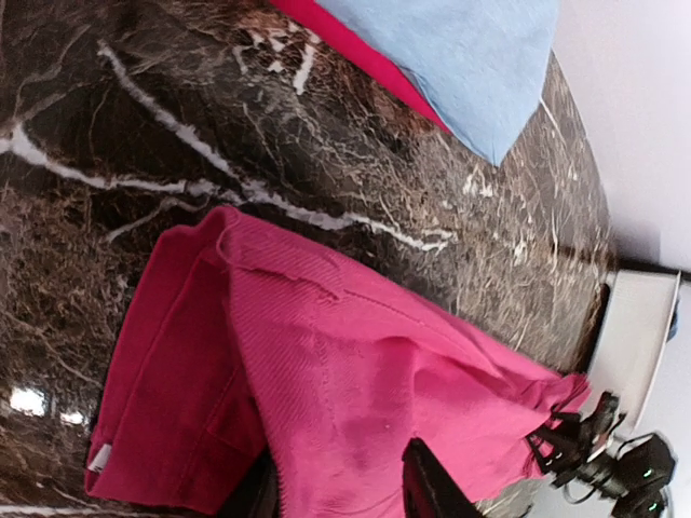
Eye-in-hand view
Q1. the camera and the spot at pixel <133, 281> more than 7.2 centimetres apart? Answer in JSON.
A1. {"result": true}

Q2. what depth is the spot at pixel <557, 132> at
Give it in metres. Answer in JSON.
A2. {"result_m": 0.353}

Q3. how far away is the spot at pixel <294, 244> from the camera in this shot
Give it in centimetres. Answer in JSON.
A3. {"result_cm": 12.9}

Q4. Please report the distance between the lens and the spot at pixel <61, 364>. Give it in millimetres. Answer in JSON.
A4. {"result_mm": 113}

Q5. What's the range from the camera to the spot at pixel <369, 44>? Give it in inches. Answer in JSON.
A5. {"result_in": 5.3}

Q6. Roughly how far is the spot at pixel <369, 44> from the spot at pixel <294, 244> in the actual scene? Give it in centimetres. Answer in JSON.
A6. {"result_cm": 8.8}

